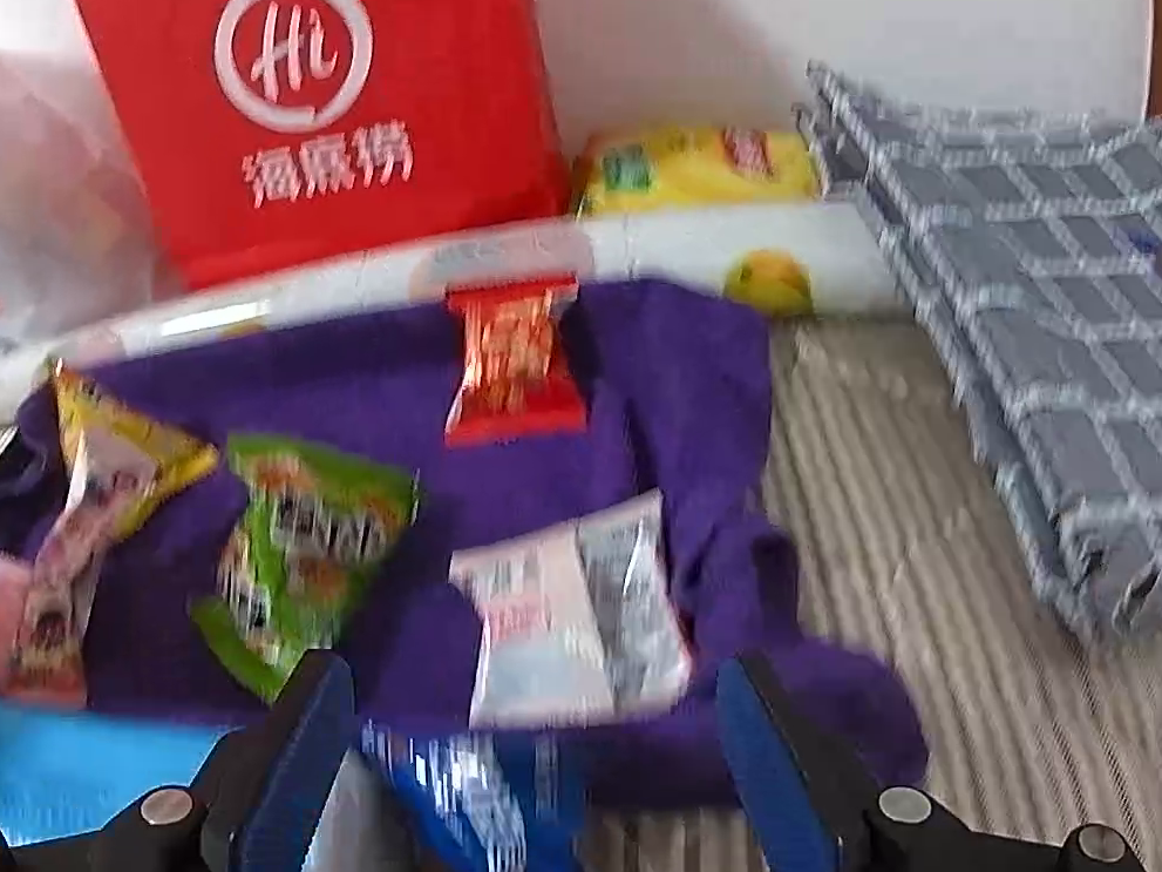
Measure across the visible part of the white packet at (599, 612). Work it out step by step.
Real size ≈ 5.2 cm
Opposite edges: (481, 635), (669, 599)
Size in the image = √((669 − 481)² + (635 − 599)²) = 191 px
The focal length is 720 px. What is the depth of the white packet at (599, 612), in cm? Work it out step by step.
Depth = focal length × real size / size in the image = 720 × 5.2 / 191 = 19.6 cm
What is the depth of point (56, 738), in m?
0.141
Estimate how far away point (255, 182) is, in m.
0.339
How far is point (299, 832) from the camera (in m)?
0.082
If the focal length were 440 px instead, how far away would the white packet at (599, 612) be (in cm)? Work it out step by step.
Depth = focal length × real size / size in the image = 440 × 5.2 / 191 = 12.0 cm
